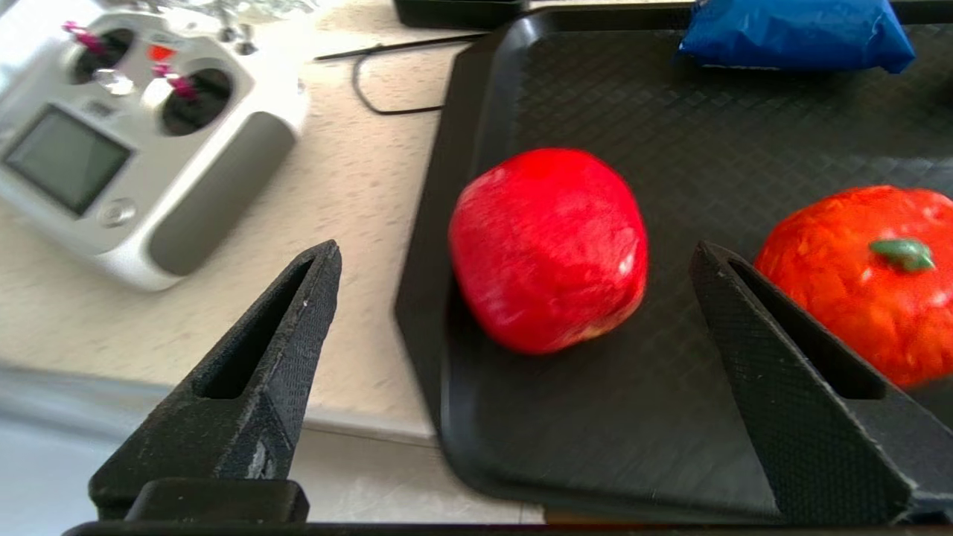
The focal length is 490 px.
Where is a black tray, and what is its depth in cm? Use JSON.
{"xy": [595, 462], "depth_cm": 20.9}
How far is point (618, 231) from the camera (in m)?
0.182
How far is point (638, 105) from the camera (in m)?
0.292
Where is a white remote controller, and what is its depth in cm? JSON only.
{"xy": [127, 134], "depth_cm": 27.9}
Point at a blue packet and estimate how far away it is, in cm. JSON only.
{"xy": [793, 33], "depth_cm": 26.2}
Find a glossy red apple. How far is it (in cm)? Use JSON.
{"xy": [548, 248], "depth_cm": 17.9}
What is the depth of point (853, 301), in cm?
18.0
